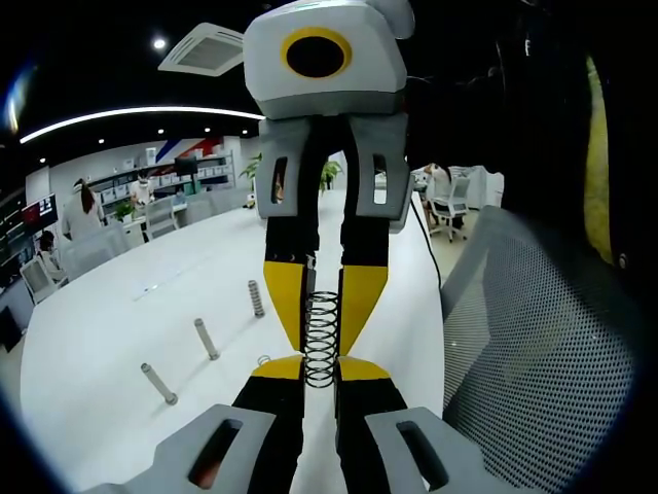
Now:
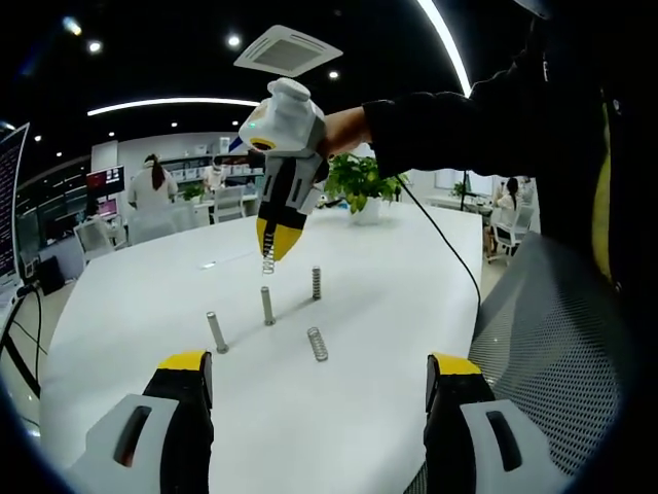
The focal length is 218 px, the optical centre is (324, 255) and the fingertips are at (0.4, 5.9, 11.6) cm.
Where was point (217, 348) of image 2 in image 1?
[166, 400]
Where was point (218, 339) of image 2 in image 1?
[162, 389]
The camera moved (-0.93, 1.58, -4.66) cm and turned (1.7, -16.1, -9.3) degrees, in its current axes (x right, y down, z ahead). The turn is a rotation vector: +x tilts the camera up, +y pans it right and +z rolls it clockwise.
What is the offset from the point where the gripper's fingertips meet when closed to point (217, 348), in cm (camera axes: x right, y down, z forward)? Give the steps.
Match in image 1: (166, 400)
Lens distortion: too large to triangulate
Depth: about 23.9 cm
Right of the camera: about -13.8 cm
Down from the camera: about 12.0 cm
From the fingertips = (right, down, depth) - fingertips = (-13.8, 12.0, 23.9) - (0.4, 5.9, 11.6) = (-14.2, 6.1, 12.3) cm
Is that point where the fingertips would close? no
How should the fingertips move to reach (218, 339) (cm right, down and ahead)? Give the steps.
Match in image 1: (162, 389)
Lens distortion: too large to triangulate
Depth: about 23.3 cm
Right of the camera: about -13.1 cm
Down from the camera: about 10.4 cm
From the fingertips = (right, down, depth) - fingertips = (-13.1, 10.4, 23.3) - (0.4, 5.9, 11.6) = (-13.5, 4.5, 11.7) cm
Is that point where the fingertips would close? no
